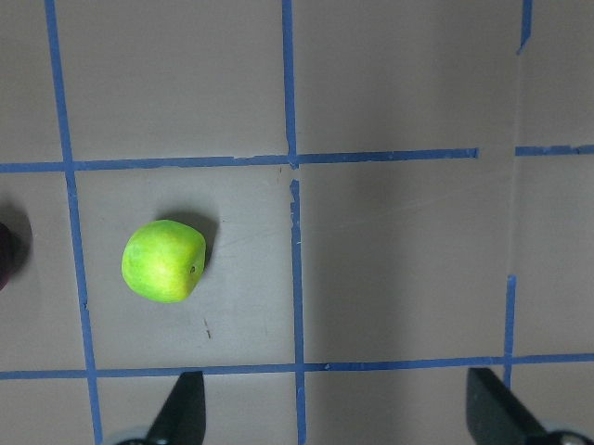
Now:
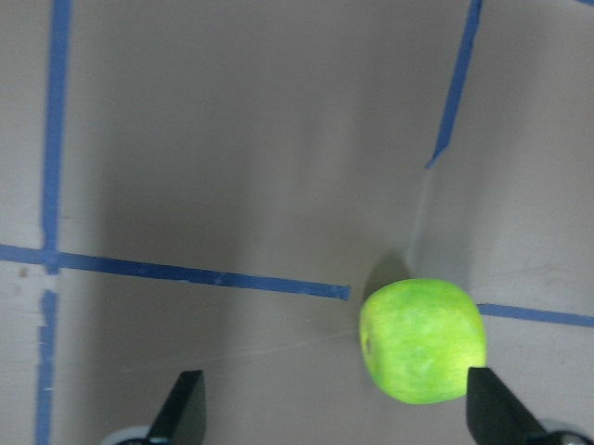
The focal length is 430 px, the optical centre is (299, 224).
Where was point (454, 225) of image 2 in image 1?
[545, 91]
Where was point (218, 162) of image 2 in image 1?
[379, 80]
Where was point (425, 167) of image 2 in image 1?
[515, 54]
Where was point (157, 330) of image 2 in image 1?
[358, 196]
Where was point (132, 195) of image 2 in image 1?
[332, 111]
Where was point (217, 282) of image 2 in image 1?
[390, 158]
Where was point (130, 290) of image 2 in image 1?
[339, 172]
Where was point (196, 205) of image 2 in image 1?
[370, 110]
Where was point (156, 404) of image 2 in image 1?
[364, 246]
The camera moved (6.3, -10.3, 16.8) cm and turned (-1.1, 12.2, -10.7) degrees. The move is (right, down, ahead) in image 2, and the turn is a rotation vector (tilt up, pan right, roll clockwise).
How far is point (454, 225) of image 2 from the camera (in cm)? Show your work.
Same point in image 1: (545, 91)
Lens distortion: small
Without the rotation = (545, 91) rotated by (1.1, -12.2, 10.7) degrees = (455, 131)
Disparity in y = 131 − 225 = -94 px
Pixels from centre = 131 − 224 = -93 px
Depth = (focal length × move down − pixels from centre × move ahead) ÷ disparity = (430 × (-10.3) − (-93) × 16.8) ÷ (-94) = (-4429 − (-1562.4)) ÷ (-94) = -2866.6 ÷ (-94) = 30.5 cm
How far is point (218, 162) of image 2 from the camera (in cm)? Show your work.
Same point in image 1: (379, 80)
Lens distortion: small
Without the rotation = (379, 80) rotated by (1.1, -12.2, 10.7) degrees = (313, 83)
Disparity in x = 313 − 218 = 95 px
Pixels from centre = 313 − 299 = 14 px
Depth = (focal length × move right − pixels from centre × move ahead) ÷ disparity = (430 × 6.3 − 14 × 16.8) ÷ 95 = (2709 − 235.2) ÷ 95 = 2473.8 ÷ 95 = 26.0 cm
